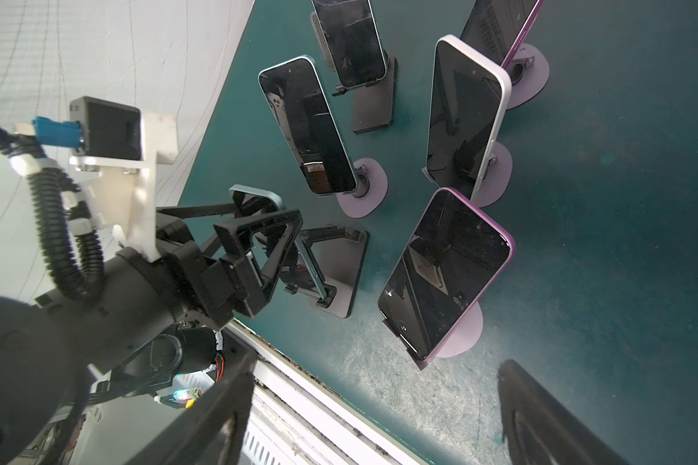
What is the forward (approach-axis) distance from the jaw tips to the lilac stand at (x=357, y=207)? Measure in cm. Approximately 30.7 cm
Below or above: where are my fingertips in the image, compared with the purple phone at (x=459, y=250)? Below
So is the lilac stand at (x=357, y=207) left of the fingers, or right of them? Left
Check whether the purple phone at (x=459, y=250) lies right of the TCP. Yes
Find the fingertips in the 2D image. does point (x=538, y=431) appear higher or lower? Lower
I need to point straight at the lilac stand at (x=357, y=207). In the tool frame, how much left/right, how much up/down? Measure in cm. 2.2 cm left, then 8.1 cm down
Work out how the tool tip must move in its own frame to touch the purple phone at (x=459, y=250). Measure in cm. 6.5 cm right, then 2.6 cm down, then 11.4 cm forward
